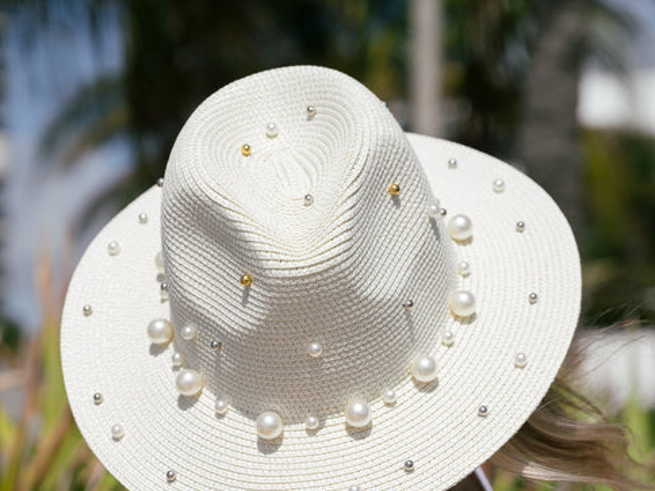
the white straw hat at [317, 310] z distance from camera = 955mm
